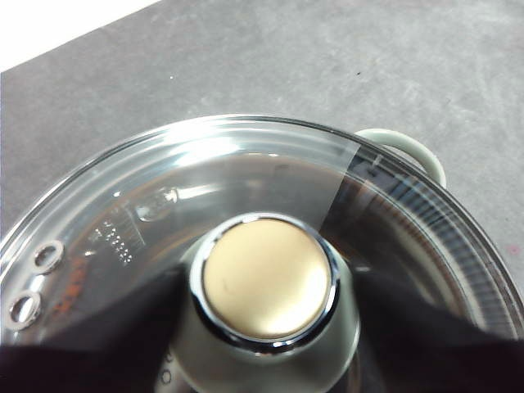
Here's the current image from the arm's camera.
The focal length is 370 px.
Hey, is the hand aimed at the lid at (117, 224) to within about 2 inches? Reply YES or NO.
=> NO
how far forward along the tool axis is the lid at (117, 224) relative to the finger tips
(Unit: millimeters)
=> 65 millimeters
